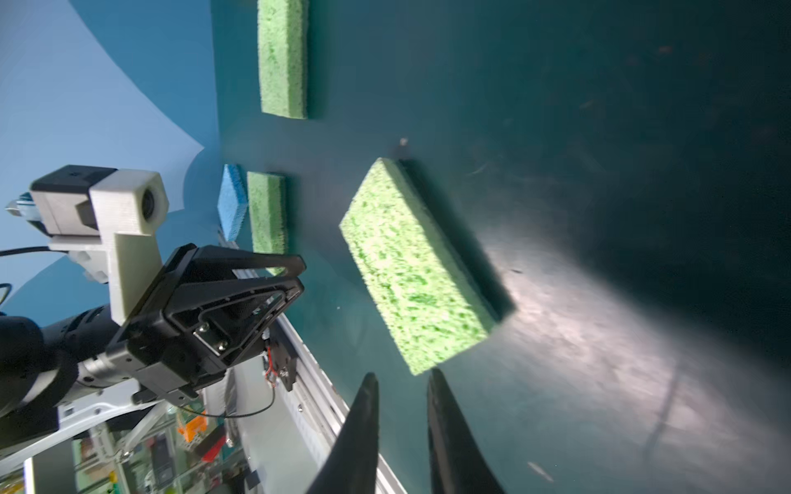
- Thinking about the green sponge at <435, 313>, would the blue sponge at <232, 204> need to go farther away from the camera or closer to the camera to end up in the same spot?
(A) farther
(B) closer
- (B)
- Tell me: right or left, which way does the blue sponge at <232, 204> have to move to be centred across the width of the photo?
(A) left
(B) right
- (B)
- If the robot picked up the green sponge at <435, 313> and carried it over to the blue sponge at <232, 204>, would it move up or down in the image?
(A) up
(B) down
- (A)
